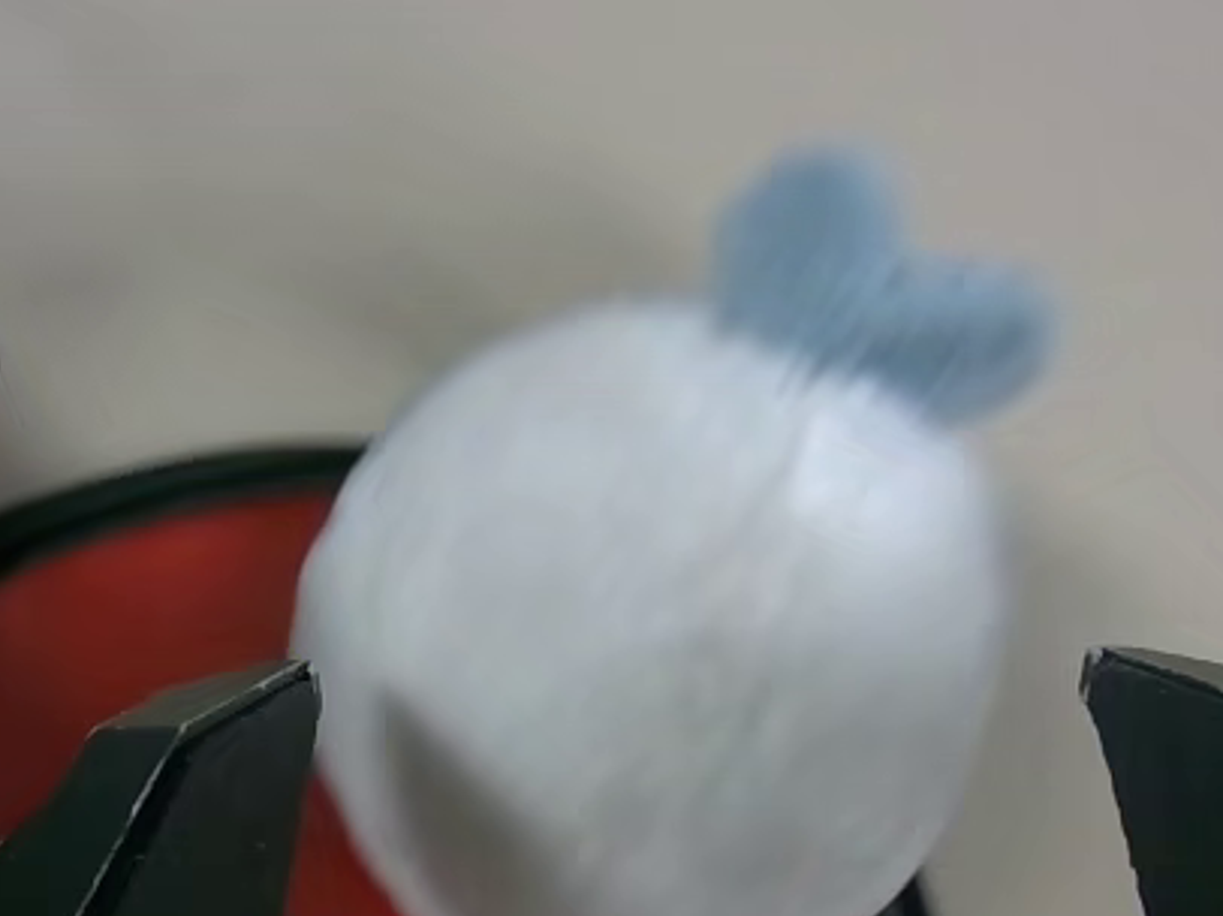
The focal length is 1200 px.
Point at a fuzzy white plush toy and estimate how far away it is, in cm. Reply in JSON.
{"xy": [655, 592], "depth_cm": 10.0}
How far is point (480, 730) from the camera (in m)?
0.110
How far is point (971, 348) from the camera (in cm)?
11.8
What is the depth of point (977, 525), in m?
0.105
